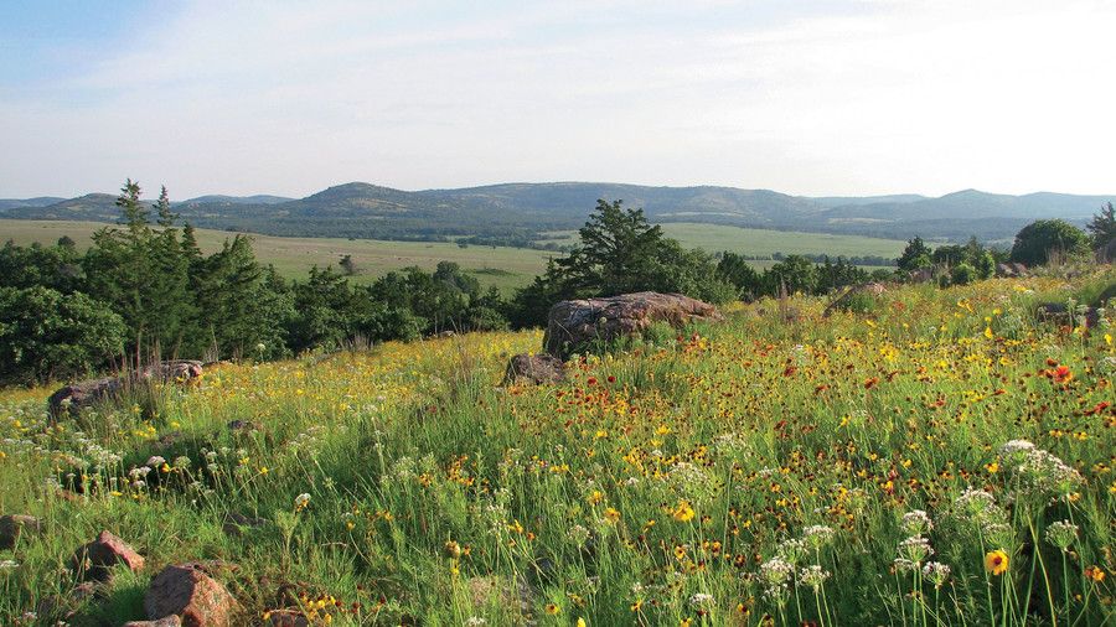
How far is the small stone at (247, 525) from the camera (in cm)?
508.2
